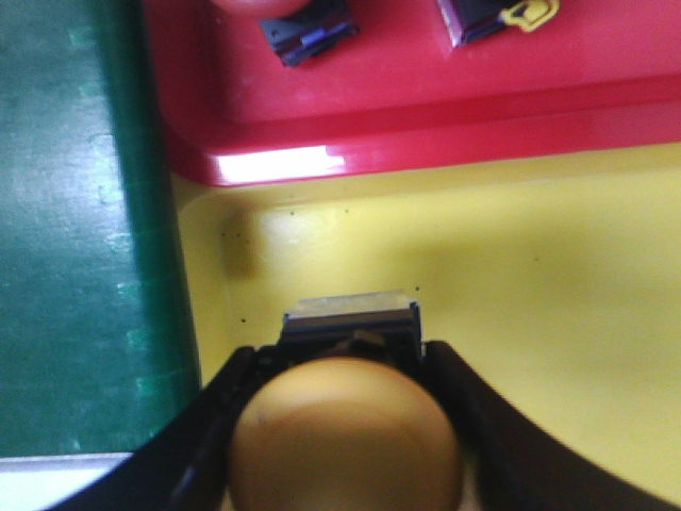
the spot at (364, 202) distance from viewpoint (centimeters): 21.6
the spot at (226, 451) depth from viewpoint (centimeters): 8.2
deeper of the spot at (593, 472) and the spot at (200, 56): spot at (200, 56)
the spot at (195, 39) depth from viewpoint (centimeters): 20.0
